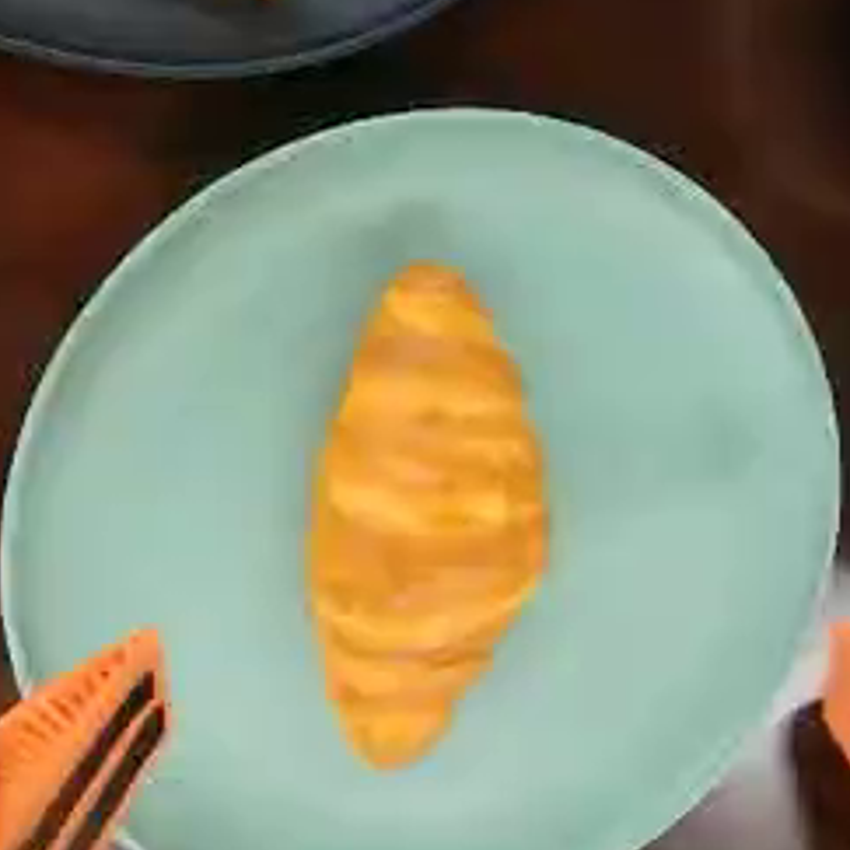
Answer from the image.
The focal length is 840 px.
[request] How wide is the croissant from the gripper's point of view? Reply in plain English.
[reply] In reality, the croissant is 0.065 m wide.
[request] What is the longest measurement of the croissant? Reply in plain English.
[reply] In the real world, the longest dimension of the croissant is about 0.141 m.
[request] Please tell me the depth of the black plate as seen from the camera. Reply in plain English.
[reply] The camera is separated from the black plate by 0.200 m.
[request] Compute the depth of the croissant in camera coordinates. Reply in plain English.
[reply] The croissant appears at a camera distance of 0.217 m.
